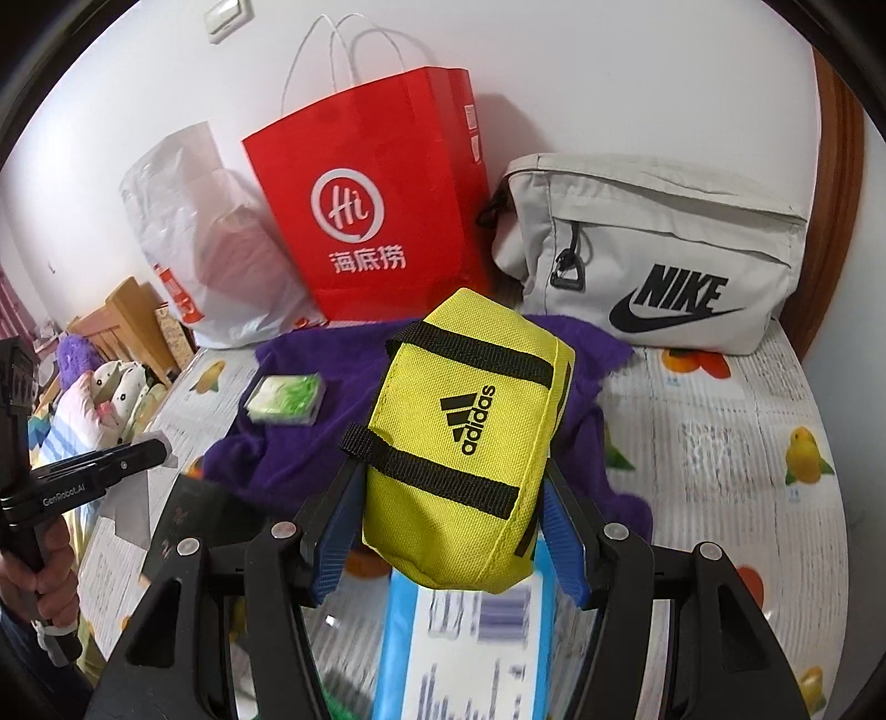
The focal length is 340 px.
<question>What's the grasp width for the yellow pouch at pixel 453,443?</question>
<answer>6.3 centimeters</answer>
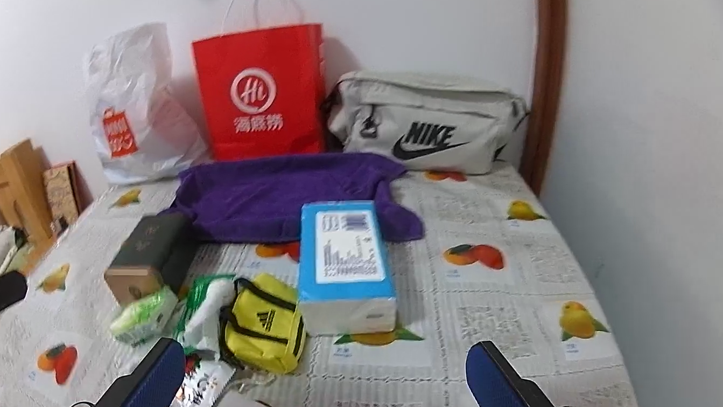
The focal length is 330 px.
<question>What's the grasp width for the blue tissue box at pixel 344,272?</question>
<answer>8.8 centimeters</answer>
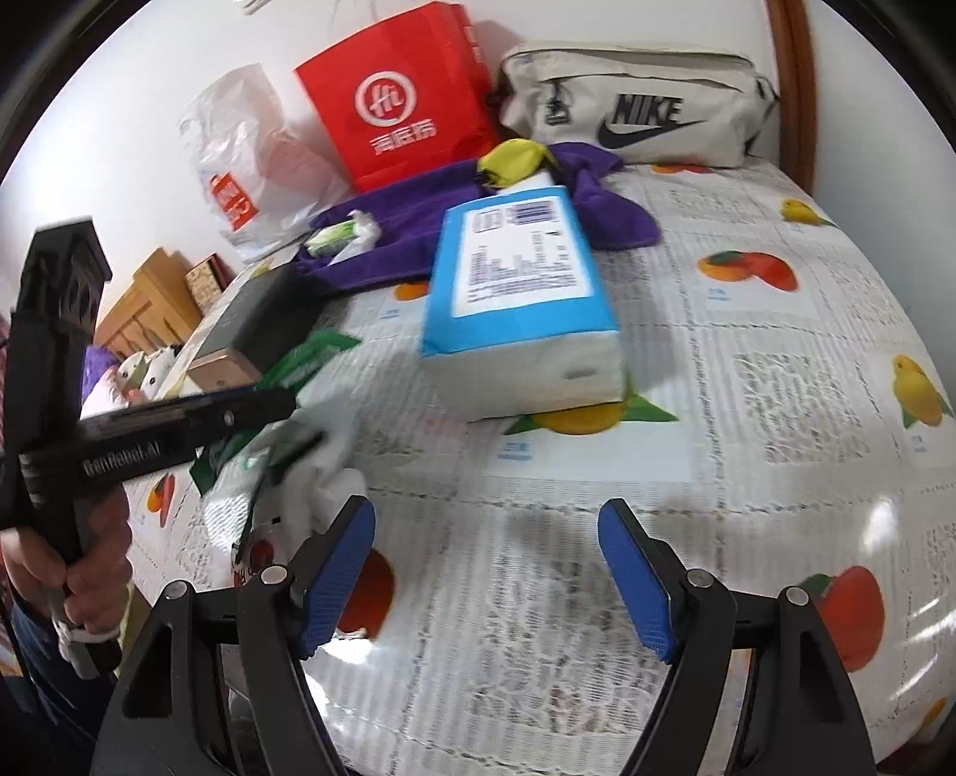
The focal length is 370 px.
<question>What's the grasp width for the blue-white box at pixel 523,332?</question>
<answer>8.4 centimeters</answer>
